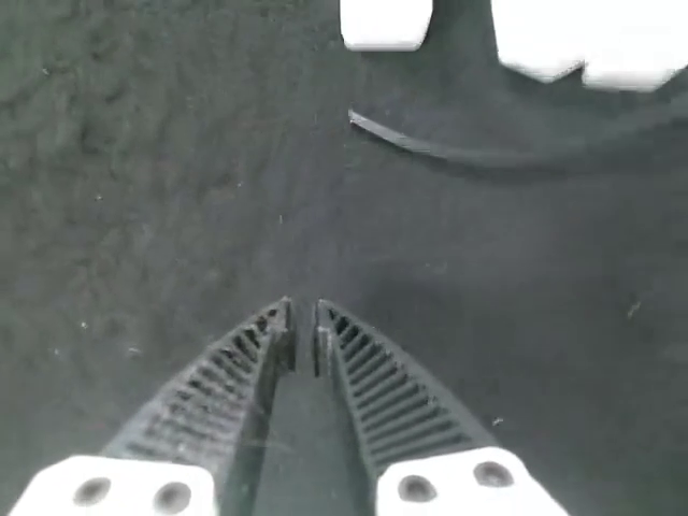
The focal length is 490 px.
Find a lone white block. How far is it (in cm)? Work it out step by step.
Location: (385, 25)
Edges: (341, 25), (428, 25)
Apparent size = 428 − 341 = 87 px
Physical size ≈ 3.0 cm
Distance from the camera = focal length × physical size ÷ apparent size = 490 × 3.0 ÷ 87 = 16.9 cm
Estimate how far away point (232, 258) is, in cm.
15.8
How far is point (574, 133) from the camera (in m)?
0.17
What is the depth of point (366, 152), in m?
0.17
